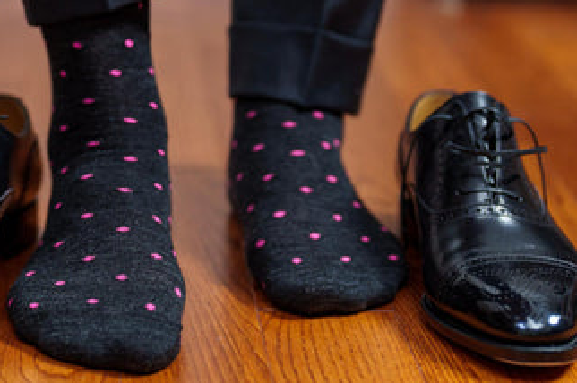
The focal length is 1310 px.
Operator: Looking at the black dress shoe @ (490,235), how wide is it (centimetres)?
Robot: Maybe 8.8 cm.
Operator: Calculate the distance from the charcoal polka dot sock @ (103,208) to the shoe toe cap @ (522,299). (in centimetres)
Robot: My estimate is 29.0 cm.
Operator: 3.6 cm wide hole, the charcoal polka dot sock @ (103,208) pass or not
Write 1 for yes and 0 for no.
Robot: 0
